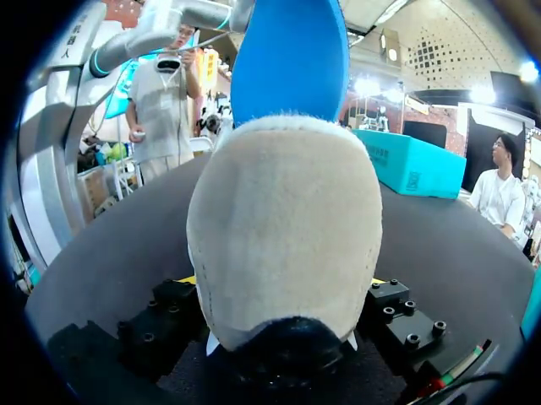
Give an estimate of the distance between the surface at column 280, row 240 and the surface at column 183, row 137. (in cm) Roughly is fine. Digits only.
102
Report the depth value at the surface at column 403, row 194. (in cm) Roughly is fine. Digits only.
36
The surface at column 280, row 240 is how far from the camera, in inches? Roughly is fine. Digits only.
2
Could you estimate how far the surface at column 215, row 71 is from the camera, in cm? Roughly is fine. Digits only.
395
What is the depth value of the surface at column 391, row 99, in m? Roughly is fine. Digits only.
4.37
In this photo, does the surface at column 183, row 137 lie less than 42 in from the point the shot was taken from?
yes
